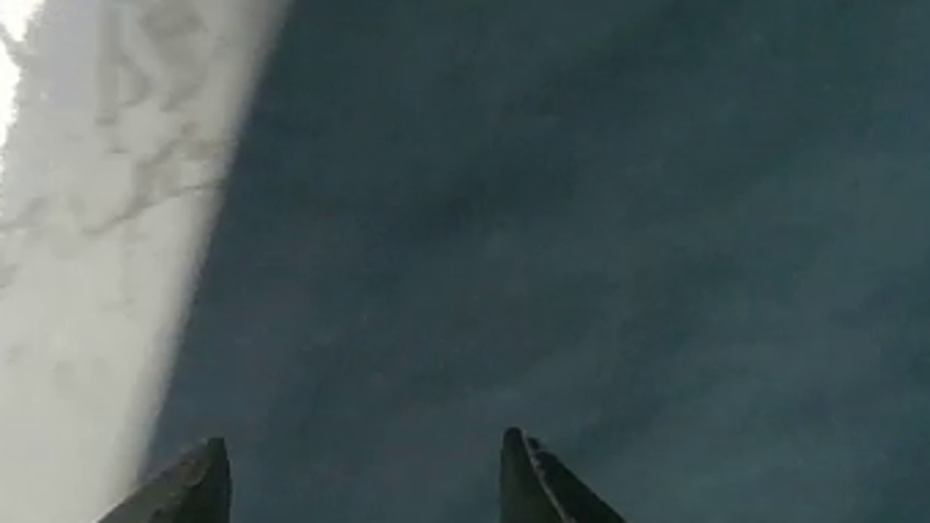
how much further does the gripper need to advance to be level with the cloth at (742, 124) 87 millimetres
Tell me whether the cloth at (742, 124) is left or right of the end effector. right
